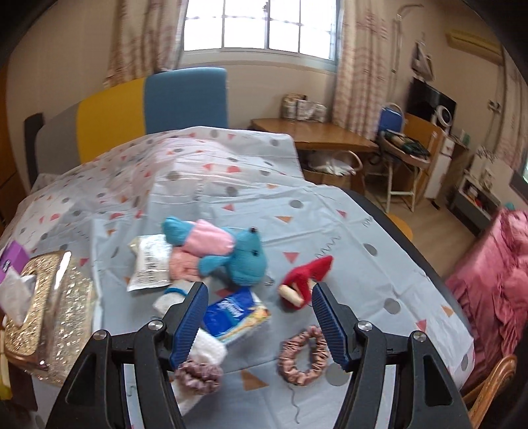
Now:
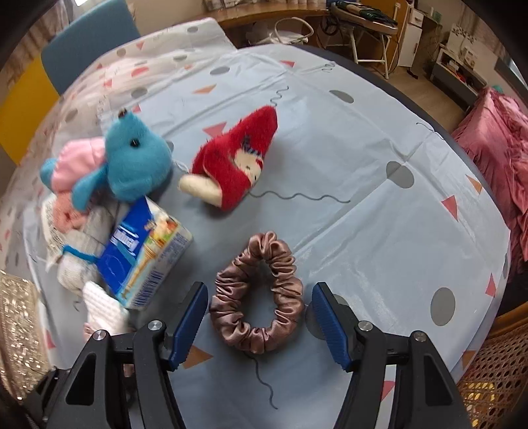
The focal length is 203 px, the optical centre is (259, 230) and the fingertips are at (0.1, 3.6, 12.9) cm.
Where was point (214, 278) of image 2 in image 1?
[281, 342]
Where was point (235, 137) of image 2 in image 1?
[311, 271]
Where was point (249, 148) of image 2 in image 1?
[314, 278]
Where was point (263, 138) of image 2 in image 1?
[322, 274]
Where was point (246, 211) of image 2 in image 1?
[305, 312]
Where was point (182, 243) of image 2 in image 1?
[267, 323]
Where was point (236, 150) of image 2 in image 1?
[309, 278]
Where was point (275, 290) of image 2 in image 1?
[315, 353]
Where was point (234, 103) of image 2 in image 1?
[304, 239]
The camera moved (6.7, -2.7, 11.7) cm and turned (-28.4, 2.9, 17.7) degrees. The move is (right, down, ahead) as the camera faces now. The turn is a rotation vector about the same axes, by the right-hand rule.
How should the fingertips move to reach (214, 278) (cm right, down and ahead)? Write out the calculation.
Match in image 1: (281, 342)
Lens distortion: too large to triangulate
Depth ≈ 13.7 cm
Right of the camera ≈ -3.2 cm
Down from the camera ≈ 3.4 cm
Offset = (right, down, depth) - fingertips = (-3.2, 3.4, 13.7) - (0.1, 3.6, 12.9) = (-3.3, -0.2, 0.8) cm
Would closing now pinch that exact spot? maybe
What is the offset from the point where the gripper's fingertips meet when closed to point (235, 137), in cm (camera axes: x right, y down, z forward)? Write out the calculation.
Match in image 1: (311, 271)
Lens distortion: too large to triangulate
Depth ≈ 13.6 cm
Right of the camera ≈ -1.7 cm
Down from the camera ≈ -6.8 cm
Offset = (right, down, depth) - fingertips = (-1.7, -6.8, 13.6) - (0.1, 3.6, 12.9) = (-1.8, -10.4, 0.7) cm
Would closing now pinch that exact spot? no
